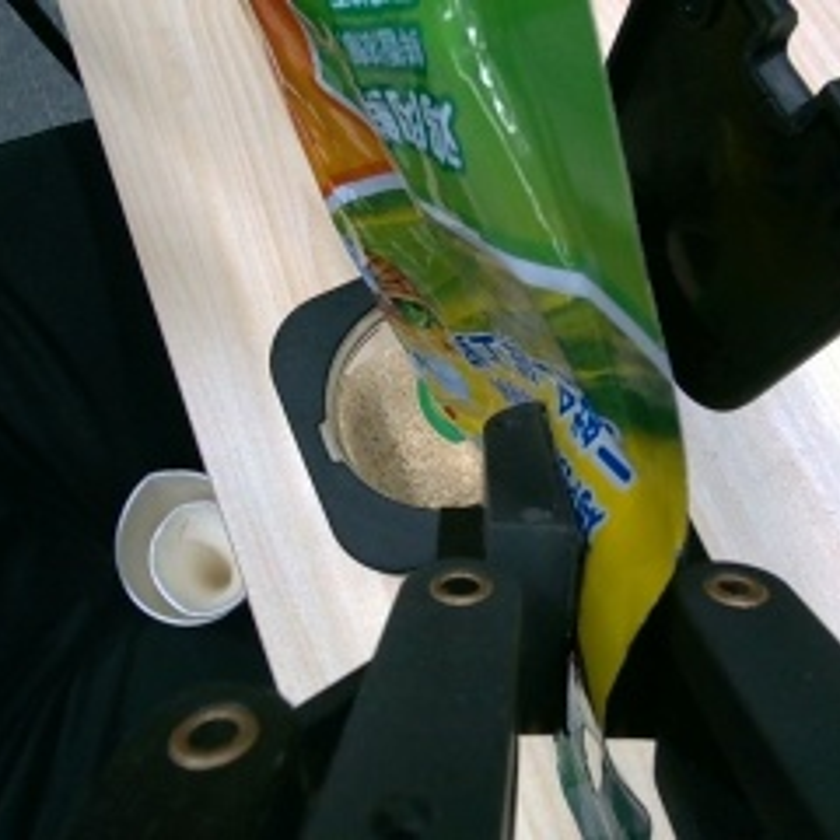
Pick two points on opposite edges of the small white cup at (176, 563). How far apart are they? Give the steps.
Real size ≈ 8.0 cm
Endpoints: (147, 479), (198, 624)
Apparent size = √((198 − 147)² + (624 − 479)²) = 154 px
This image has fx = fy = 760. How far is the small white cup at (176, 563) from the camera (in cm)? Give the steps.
Depth = focal length × real size / apparent size = 760 × 8.0 / 154 = 39.5 cm
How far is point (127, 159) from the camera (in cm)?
30.0
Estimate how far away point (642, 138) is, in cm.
15.7
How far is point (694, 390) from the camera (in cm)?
16.6
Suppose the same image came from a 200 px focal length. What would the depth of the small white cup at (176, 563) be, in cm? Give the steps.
Depth = focal length × real size / apparent size = 200 × 8.0 / 154 = 10.4 cm
